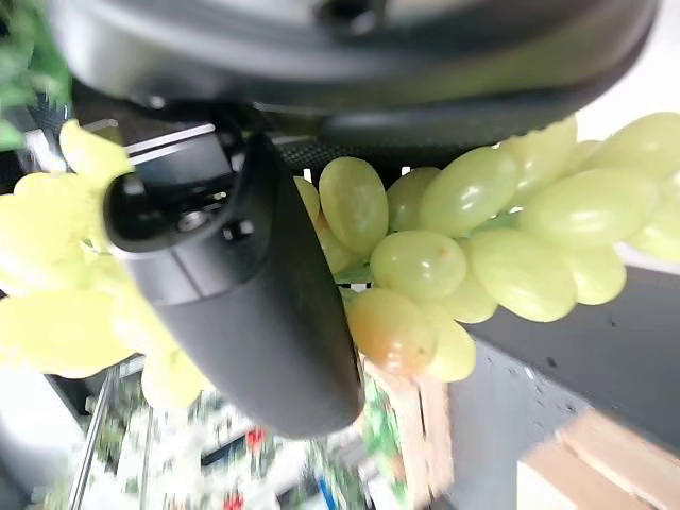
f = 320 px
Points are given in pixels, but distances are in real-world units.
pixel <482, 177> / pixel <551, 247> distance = 3.3 centimeters
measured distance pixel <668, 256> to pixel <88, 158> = 17.9 centimeters
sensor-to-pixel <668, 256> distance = 10.1 centimeters
